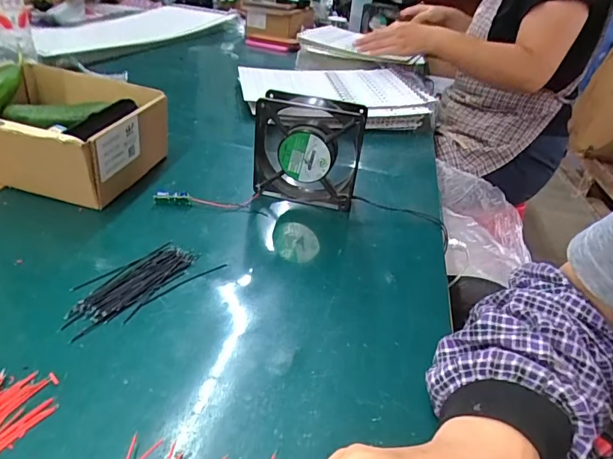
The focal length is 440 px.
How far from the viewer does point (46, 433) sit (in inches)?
10.60

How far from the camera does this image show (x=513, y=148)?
38.34 inches

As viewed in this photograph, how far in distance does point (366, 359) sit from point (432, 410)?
0.062 meters

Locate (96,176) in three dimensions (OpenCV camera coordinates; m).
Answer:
(-0.218, -0.055, 0.452)

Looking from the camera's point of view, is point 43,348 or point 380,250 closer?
point 43,348

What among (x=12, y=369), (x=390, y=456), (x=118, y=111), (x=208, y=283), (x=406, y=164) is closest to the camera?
(x=390, y=456)

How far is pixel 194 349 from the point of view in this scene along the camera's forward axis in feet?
1.100

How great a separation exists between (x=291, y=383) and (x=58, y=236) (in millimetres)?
281

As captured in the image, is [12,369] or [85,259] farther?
[85,259]

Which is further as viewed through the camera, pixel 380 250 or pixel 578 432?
pixel 380 250

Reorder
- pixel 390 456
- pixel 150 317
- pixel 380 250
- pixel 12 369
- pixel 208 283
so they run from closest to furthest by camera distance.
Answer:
1. pixel 390 456
2. pixel 12 369
3. pixel 150 317
4. pixel 208 283
5. pixel 380 250

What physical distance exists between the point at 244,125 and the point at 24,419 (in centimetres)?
53.1

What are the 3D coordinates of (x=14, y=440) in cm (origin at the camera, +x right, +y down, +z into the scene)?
(-17.7, 12.8, 26.4)

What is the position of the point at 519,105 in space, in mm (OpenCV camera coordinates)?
(467, -272, 965)

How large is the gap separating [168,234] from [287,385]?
212mm

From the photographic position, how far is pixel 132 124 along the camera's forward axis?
48.5 cm

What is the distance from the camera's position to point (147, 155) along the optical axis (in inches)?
20.87

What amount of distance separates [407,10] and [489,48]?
30.2cm

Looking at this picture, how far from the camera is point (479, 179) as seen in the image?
3.158 ft

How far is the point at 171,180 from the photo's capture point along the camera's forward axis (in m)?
0.546

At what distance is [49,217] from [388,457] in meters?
0.423

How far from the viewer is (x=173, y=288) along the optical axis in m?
0.387

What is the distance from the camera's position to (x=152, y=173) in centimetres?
54.5
